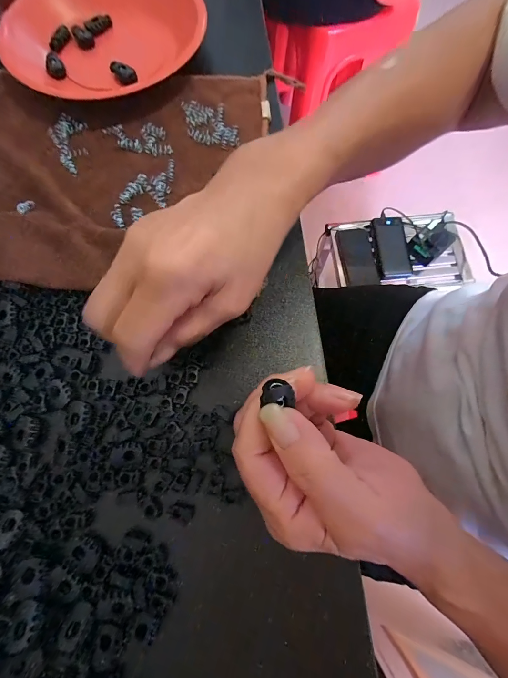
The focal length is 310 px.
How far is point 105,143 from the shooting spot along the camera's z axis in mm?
285

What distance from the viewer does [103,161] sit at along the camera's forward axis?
0.281 metres

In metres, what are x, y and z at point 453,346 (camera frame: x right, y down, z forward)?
(0.192, 0.007, 0.299)

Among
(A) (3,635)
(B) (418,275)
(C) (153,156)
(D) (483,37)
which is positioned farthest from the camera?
(B) (418,275)

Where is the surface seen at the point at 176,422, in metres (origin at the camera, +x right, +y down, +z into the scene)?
(-0.054, 0.058, 0.216)

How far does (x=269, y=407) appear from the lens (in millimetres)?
142

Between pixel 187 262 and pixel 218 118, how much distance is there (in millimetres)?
223

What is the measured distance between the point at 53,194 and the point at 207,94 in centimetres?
17.3

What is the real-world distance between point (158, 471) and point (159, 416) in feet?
0.116

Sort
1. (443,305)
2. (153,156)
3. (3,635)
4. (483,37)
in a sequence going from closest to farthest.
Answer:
(3,635)
(483,37)
(153,156)
(443,305)

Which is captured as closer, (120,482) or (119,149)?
(120,482)

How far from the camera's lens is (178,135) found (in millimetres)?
288

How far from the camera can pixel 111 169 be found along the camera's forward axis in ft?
0.914

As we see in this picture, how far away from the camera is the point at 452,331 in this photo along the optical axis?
0.312 meters

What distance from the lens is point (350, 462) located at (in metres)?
0.171

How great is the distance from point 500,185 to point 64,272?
4.070 ft

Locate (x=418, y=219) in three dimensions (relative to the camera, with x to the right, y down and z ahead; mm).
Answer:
(409, -296, 775)

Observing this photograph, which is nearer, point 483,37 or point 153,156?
point 483,37

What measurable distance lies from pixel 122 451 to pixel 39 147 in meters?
0.286

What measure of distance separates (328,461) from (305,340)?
0.116 meters

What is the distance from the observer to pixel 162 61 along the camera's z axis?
32.9 cm

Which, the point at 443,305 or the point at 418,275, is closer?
the point at 443,305

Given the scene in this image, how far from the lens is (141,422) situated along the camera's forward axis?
21.6 centimetres
